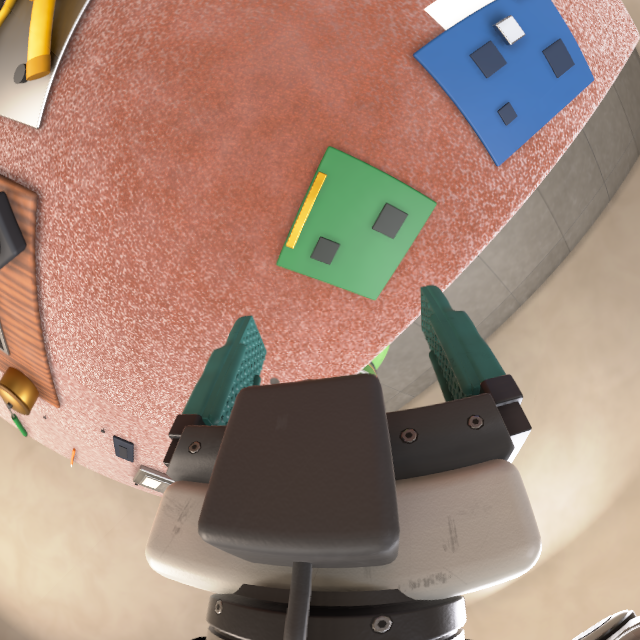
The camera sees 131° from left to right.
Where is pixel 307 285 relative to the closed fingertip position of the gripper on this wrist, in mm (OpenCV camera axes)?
(-24, -38, 144)

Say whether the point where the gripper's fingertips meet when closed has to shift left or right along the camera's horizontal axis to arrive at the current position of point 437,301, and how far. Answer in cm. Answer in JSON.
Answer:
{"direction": "right", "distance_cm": 4.6}

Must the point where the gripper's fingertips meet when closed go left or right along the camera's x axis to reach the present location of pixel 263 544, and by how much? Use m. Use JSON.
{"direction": "left", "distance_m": 0.018}

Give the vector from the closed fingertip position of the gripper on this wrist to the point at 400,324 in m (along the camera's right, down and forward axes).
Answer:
(0.092, 0.005, 0.187)

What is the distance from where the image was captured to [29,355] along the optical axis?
33.0 centimetres

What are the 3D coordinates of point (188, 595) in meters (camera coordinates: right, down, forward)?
(-1.061, 2.223, 1.279)

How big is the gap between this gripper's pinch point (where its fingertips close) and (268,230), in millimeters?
147

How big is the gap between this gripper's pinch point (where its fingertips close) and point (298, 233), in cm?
13.3

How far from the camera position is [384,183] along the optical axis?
231 mm

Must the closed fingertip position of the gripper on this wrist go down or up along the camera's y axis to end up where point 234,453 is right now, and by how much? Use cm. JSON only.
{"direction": "down", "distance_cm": 2.3}

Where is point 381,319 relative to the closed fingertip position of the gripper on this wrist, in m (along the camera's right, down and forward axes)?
(0.065, -0.001, 0.180)

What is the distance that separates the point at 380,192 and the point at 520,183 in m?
0.17

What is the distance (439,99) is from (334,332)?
285 mm

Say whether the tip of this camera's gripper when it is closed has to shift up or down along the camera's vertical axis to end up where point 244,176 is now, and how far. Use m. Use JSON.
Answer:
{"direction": "up", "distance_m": 0.130}

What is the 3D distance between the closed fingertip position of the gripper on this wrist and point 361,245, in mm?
139

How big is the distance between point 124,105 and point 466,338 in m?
0.32

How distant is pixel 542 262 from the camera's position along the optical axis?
1.12 metres

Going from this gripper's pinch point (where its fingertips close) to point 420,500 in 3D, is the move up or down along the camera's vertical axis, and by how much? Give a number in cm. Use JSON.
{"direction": "down", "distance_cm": 3.7}

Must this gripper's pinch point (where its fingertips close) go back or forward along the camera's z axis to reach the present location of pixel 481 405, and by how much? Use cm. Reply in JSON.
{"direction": "back", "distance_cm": 9.4}

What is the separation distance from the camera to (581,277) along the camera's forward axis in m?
0.99
